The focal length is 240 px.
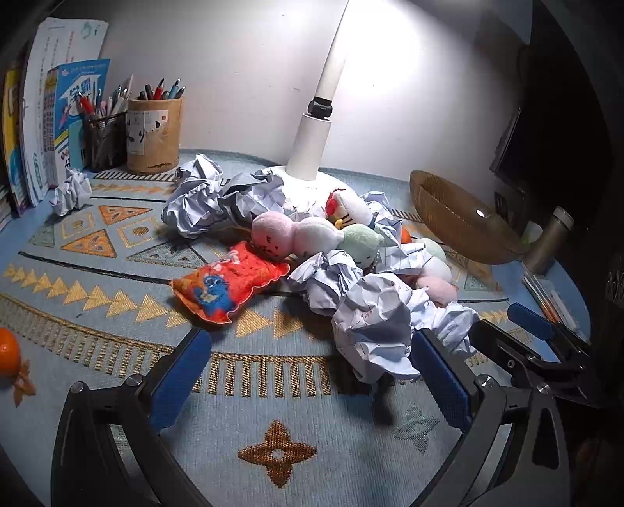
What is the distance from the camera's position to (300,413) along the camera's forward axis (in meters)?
0.13

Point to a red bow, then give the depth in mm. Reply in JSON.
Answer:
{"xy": [331, 206], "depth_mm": 241}

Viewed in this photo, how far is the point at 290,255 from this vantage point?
206 mm

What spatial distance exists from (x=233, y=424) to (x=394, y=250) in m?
0.19

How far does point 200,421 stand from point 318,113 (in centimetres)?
37.2

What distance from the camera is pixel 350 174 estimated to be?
447 mm

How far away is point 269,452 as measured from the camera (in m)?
0.10

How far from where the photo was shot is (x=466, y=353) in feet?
0.48

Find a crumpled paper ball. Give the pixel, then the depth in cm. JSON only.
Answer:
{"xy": [374, 332], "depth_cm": 13.1}

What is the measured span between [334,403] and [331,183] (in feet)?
1.08

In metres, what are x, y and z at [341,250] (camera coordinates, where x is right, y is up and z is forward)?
(0.025, 0.008, 0.186)

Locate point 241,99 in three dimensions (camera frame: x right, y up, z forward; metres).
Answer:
(-0.115, 0.273, 0.328)

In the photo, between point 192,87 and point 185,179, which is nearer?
point 185,179

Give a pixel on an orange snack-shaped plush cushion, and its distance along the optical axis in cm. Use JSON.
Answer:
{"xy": [230, 283], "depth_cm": 16.5}

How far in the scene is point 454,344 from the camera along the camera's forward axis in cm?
14.9

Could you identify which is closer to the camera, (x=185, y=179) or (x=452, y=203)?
(x=185, y=179)

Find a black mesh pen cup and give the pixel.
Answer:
[105, 140]

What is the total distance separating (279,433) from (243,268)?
0.396 ft

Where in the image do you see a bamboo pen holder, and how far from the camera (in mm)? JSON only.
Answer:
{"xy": [154, 135], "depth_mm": 262}

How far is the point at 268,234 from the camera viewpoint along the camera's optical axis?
0.19 m

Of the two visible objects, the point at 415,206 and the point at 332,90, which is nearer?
the point at 332,90

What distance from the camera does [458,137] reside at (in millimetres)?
401

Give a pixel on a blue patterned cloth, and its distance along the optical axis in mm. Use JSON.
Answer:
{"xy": [117, 351], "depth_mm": 116}
